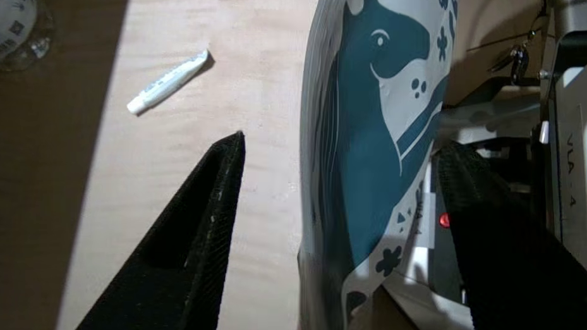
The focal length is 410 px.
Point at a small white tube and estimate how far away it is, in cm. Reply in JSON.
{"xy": [167, 83], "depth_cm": 29.9}
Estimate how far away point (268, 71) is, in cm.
30.2
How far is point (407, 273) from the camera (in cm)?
73.6
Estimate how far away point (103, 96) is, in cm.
31.8
